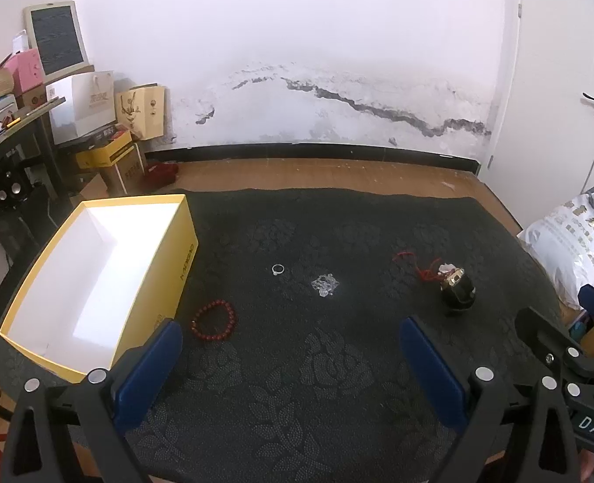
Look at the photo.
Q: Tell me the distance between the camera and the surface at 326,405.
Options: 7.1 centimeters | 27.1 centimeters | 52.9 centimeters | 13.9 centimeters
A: 27.1 centimeters
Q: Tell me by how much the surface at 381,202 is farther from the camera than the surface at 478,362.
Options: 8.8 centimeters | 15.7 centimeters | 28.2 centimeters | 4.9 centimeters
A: 28.2 centimeters
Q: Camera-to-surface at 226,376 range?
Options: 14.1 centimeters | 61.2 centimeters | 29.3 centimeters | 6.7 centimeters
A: 29.3 centimeters
